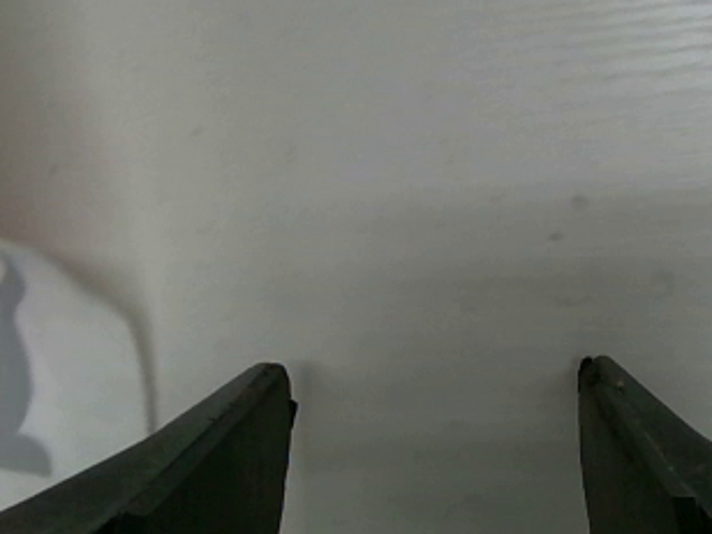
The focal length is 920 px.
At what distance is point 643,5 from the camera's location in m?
0.134

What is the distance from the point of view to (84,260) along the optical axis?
172 millimetres

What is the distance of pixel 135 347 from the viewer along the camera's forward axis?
0.171m

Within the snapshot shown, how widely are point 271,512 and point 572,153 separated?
70 millimetres

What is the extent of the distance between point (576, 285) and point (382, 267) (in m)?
0.032

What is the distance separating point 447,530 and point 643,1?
0.092 m

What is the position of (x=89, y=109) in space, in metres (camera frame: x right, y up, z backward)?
(-0.047, 0.028, -0.168)

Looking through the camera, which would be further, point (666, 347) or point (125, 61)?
point (125, 61)

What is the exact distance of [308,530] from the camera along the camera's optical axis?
0.165 meters

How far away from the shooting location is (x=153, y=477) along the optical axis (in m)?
0.099

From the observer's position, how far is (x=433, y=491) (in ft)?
0.510

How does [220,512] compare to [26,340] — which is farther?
[26,340]

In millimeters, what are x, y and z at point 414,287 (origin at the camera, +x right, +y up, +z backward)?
(10, -3, -152)

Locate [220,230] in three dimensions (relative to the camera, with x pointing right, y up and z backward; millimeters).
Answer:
(-23, 6, -162)

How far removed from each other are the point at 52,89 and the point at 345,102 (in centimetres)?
5.6

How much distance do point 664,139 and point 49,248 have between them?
111 mm

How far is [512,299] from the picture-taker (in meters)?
0.147

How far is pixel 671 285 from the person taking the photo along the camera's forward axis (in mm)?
138

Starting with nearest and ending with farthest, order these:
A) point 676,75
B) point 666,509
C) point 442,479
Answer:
point 666,509 < point 676,75 < point 442,479

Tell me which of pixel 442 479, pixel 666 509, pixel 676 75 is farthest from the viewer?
pixel 442 479

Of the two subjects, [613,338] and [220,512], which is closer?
[220,512]

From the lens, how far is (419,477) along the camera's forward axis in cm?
15.6
